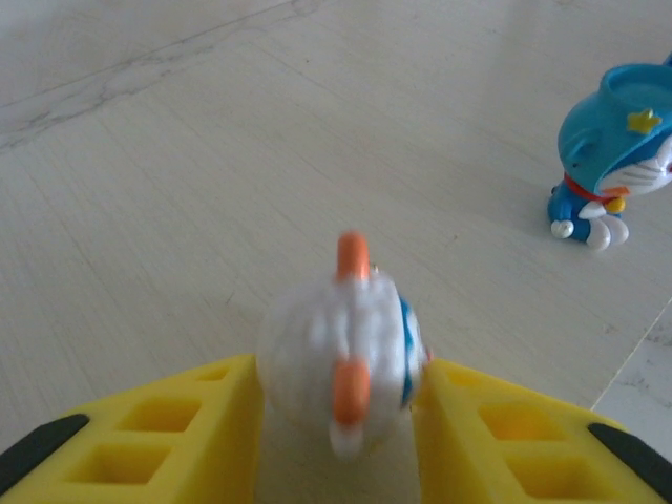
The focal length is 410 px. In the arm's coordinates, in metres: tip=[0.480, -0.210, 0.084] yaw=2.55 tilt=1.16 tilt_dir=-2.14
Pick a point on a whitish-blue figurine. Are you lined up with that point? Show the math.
Whitish-blue figurine: pixel (337, 356)
Where the gripper would land if lowered straight down: (338, 378)
Error right in the image ≈ 0.001 m
Error up in the image ≈ -0.007 m (measured parallel to the ground, though from here the point appears above the landing spot)
Image right, in the arm's axes = (cos(yaw), sin(yaw)) = (cos(2.55), sin(2.55)) = (-0.830, 0.558)
Image up, in the arm's axes = (-sin(yaw), cos(yaw)) = (-0.558, -0.830)
Move = error right · image right + error up · image up = 0.001 · (-0.830, 0.558) + (-0.007) · (-0.558, -0.830) = (0.003, 0.006) m
Target = tip + move = (0.480, -0.210) + (0.003, 0.006) = (0.483, -0.204) m
Distance to move = √(0.003² + 0.006²) = 0.007 m
Lined up (within 0.02 m)? 0.007 < 0.02, so yes
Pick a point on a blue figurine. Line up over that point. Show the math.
Blue figurine: pixel (613, 158)
Where the gripper would land if lowered straight down: (338, 378)
Error right in the image ≈ 0.066 m
Error up in the image ≈ 0.042 m
Image right, in the arm's axes = (cos(yaw), sin(yaw)) = (cos(2.55), sin(2.55)) = (-0.830, 0.558)
Image up, in the arm's axes = (-sin(yaw), cos(yaw)) = (-0.558, -0.830)
Move = error right · image right + error up · image up = 0.066 · (-0.830, 0.558) + 0.042 · (-0.558, -0.830) = (-0.078, 0.002) m
Target = tip + move = (0.480, -0.210) + (-0.078, 0.002) = (0.402, -0.208) m
Distance to move = √((-0.078)² + 0.002²) = 0.078 m
Lined up already (within 0.02 m)? 0.078 ≥ 0.02, so no
